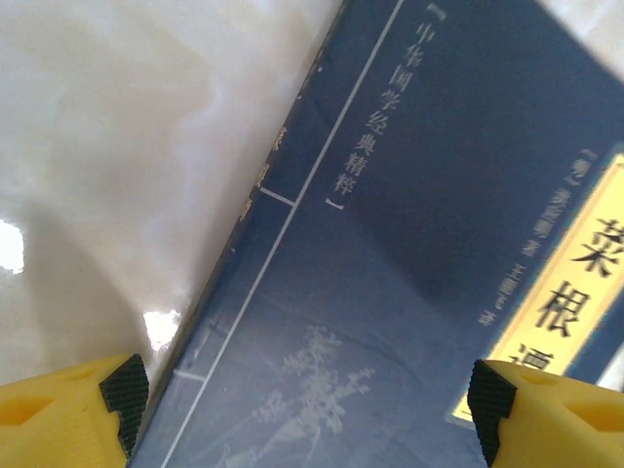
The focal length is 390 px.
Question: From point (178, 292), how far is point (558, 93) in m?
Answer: 0.111

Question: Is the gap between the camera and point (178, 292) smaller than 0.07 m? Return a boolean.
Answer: false

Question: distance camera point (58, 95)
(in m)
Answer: 0.076

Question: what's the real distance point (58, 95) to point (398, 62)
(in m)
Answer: 0.072

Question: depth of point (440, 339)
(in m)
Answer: 0.112

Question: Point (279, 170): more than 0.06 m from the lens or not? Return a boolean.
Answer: true

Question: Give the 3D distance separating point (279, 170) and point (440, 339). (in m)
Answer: 0.069

